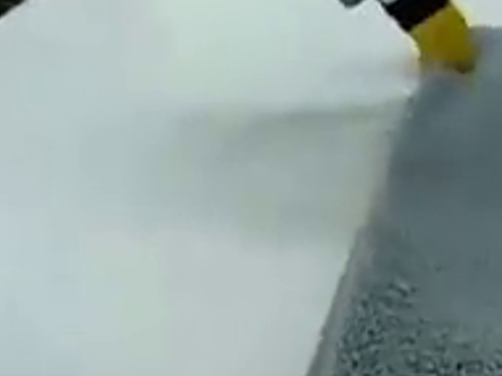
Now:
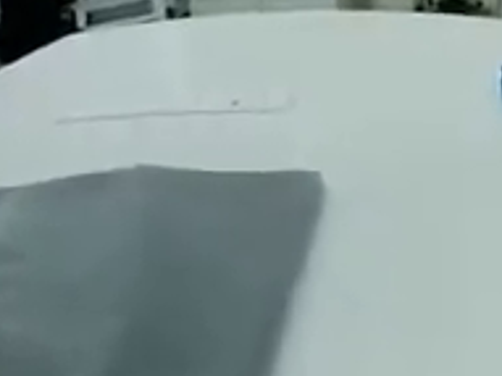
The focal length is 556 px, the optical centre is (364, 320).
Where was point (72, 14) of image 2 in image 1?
out of view
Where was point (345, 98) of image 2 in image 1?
out of view
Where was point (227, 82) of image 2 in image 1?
out of view
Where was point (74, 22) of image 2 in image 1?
out of view
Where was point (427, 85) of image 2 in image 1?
out of view
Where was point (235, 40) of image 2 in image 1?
out of view
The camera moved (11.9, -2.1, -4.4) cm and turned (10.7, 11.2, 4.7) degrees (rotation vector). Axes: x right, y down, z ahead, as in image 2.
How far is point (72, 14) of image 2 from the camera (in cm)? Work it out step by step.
Same point in image 1: out of view, so can't triangulate
Depth by eye ≈ 220.8 cm
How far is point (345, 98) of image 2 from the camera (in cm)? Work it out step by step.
Same point in image 1: out of view, so can't triangulate
Depth by eye ≈ 54.8 cm
